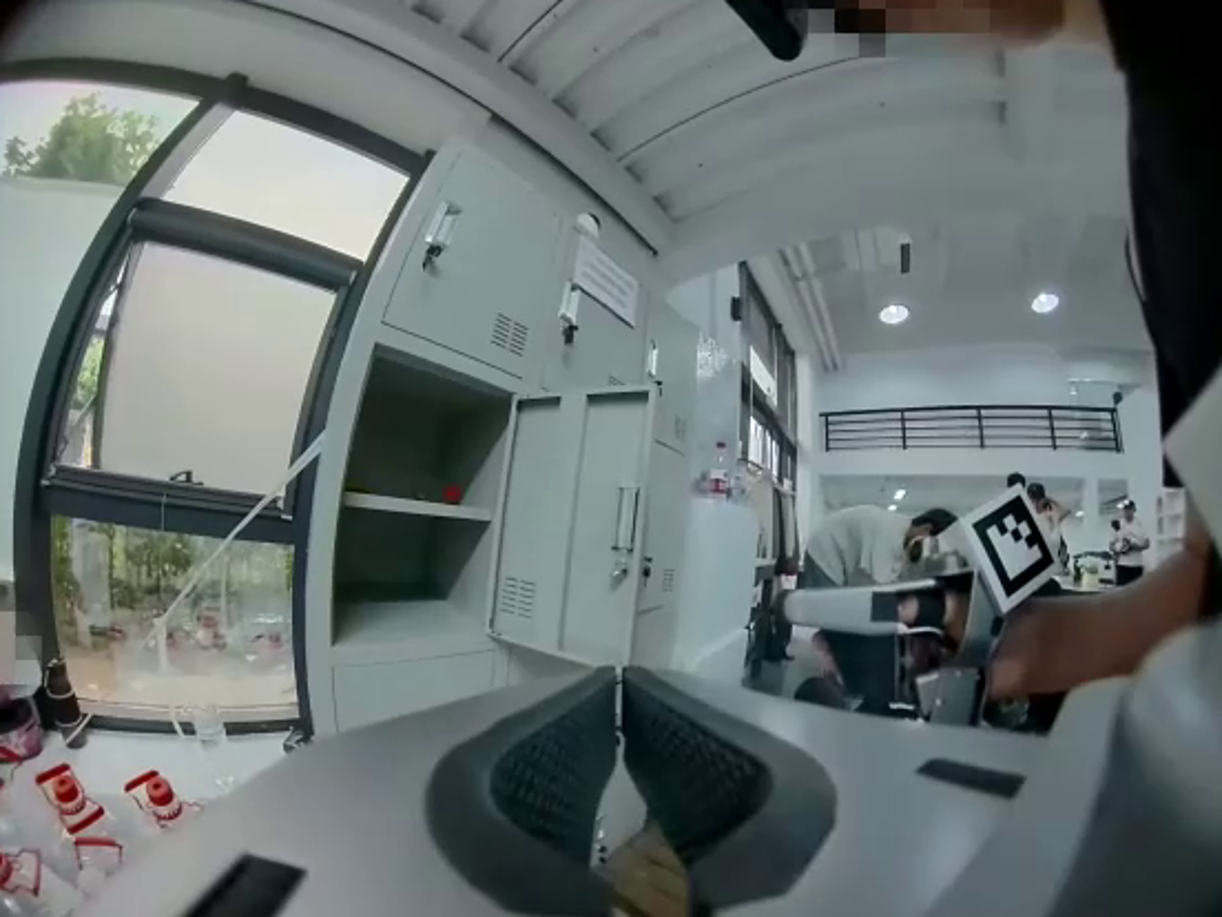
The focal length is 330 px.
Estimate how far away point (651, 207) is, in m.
1.420
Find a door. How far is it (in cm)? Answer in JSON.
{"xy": [587, 519], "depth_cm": 49.5}
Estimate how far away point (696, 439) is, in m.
1.067
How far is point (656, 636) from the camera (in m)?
0.904
